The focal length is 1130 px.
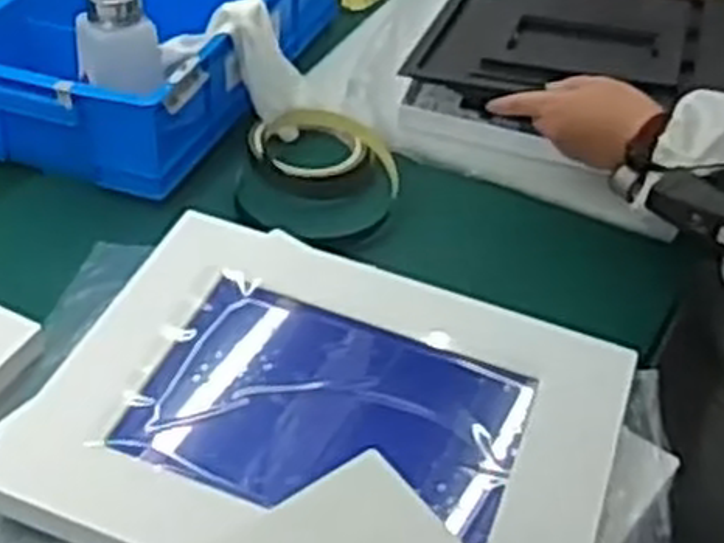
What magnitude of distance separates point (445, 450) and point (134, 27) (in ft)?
1.234

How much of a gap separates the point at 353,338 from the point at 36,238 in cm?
24.8

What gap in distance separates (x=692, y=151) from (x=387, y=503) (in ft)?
1.198

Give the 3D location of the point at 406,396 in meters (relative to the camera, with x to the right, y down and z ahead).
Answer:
(0.024, 0.070, 0.644)

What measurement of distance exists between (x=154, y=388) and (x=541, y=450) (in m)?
0.215

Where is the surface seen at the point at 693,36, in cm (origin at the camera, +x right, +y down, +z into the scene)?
(27.4, -19.6, 95.1)

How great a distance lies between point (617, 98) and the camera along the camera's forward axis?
806mm

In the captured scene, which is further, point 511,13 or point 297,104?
point 511,13

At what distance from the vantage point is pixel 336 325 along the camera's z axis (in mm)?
689

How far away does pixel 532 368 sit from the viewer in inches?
26.35

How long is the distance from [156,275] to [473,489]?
236 millimetres

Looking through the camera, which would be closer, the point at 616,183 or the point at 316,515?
the point at 316,515

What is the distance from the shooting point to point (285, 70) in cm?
86.0

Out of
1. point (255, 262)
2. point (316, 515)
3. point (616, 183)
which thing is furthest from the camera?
point (616, 183)

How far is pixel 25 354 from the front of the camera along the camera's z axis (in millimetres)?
658

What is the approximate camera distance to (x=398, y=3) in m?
1.000

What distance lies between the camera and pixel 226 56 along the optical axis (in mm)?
847

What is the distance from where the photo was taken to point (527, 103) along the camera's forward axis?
2.763 ft

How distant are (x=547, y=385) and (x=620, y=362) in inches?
2.12

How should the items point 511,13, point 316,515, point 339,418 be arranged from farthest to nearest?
point 511,13
point 339,418
point 316,515

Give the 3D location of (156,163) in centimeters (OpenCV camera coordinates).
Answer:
(-14.3, -7.5, 77.4)

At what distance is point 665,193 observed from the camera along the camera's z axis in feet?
2.372

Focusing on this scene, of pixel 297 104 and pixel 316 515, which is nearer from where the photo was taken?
pixel 316 515
